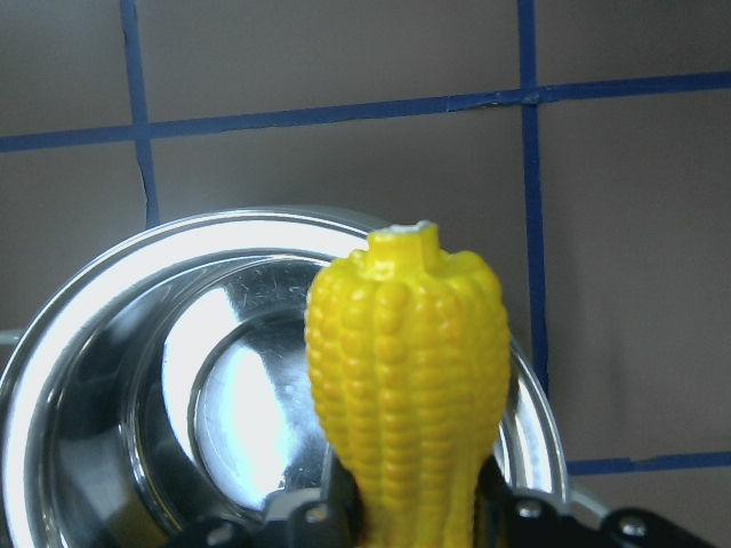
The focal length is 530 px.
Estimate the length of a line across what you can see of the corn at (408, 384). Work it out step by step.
Physical size ≈ 4.7 cm
Edges: (312, 384), (507, 384)
Size in the image = 507 - 312 = 195 px
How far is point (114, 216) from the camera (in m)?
0.338
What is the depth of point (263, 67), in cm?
32.6
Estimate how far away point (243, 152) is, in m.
0.331
